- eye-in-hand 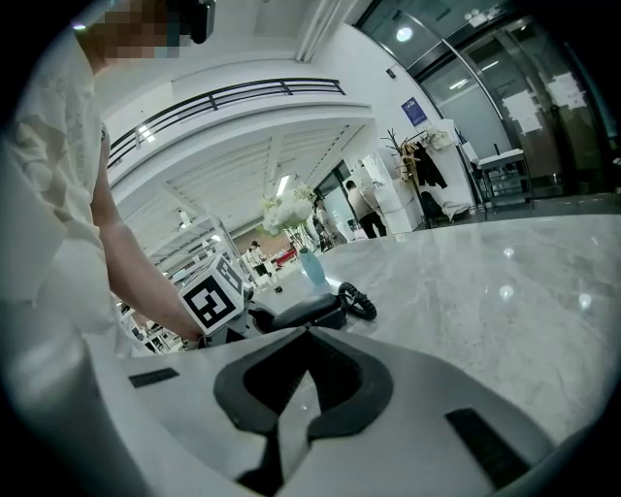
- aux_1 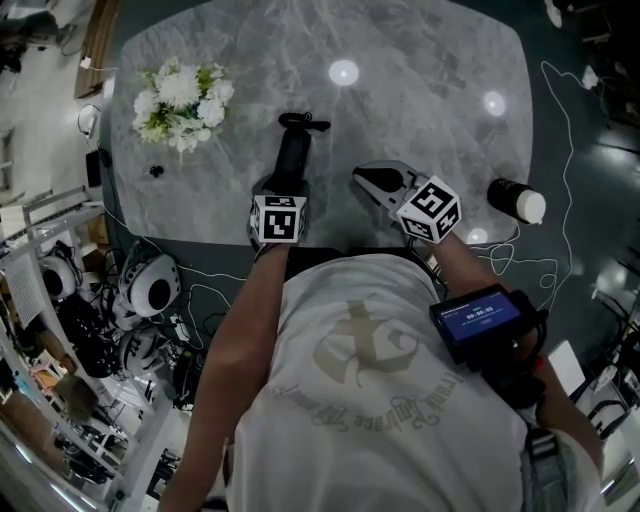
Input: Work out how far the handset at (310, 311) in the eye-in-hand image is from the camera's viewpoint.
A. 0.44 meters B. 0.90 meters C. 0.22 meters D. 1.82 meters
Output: C
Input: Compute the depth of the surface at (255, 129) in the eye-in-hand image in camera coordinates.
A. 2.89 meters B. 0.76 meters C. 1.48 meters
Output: C
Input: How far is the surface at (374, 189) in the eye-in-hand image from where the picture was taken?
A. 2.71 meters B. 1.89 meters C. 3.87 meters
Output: A
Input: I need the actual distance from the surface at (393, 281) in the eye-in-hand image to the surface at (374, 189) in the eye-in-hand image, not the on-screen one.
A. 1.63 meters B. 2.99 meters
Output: B
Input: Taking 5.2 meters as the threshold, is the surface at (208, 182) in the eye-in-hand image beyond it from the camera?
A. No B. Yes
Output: A
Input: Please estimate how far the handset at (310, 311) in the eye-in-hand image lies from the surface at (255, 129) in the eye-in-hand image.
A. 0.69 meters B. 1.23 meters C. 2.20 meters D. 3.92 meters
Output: C
